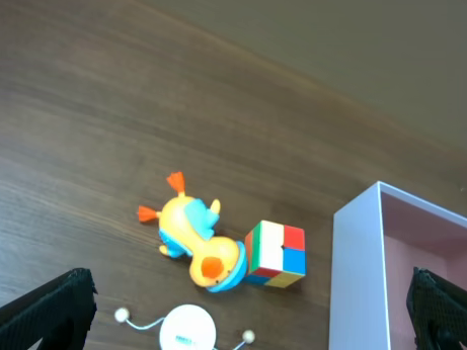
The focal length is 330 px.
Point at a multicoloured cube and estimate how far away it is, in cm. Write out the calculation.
Position in the image: (276, 248)
Endpoints: (275, 223), (275, 286)
Span in the image = 286 - 223 = 63 px
Physical span: about 6.8 cm
Distance from the camera = focal length * physical span / span in the image = 330 * 6.8 / 63 = 35.6 cm
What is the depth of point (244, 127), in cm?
47.0
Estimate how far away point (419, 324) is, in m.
0.089
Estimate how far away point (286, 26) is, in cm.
53.3
